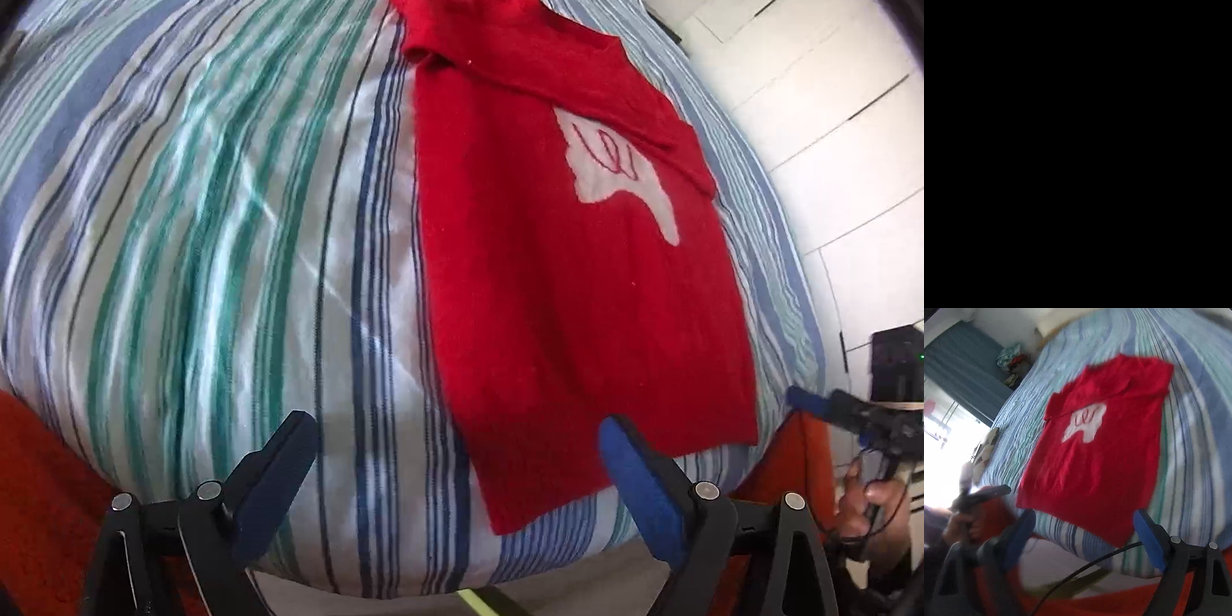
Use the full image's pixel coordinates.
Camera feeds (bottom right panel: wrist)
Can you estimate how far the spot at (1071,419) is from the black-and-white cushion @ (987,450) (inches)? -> around 26.2 inches
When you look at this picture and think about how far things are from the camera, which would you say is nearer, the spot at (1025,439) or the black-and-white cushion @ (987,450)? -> the spot at (1025,439)
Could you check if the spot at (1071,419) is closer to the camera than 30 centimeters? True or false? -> false
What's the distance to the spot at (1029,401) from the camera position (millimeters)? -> around 760 millimeters
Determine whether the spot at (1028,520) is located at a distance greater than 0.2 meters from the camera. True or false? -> false
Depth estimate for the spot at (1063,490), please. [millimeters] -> around 278 millimeters
